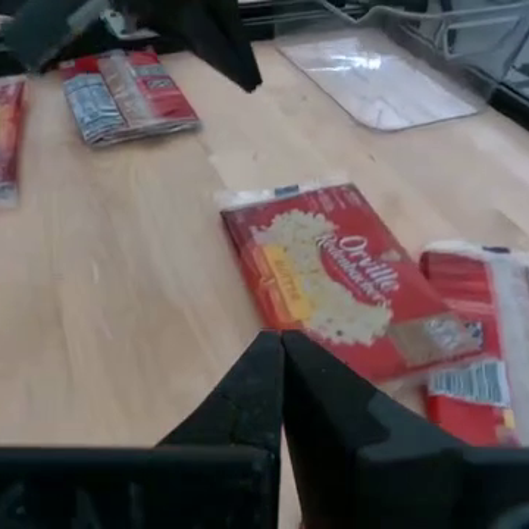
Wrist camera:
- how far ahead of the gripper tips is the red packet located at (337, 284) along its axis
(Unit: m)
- 0.174 meters
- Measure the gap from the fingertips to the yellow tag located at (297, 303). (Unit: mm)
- 175 millimeters
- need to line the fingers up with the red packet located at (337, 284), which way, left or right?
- right
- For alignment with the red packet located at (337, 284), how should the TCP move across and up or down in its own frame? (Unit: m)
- 0.054 meters to the right; 0.057 meters down
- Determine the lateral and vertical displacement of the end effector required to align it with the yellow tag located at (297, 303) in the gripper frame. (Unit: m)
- 0.028 meters to the right; 0.063 meters down
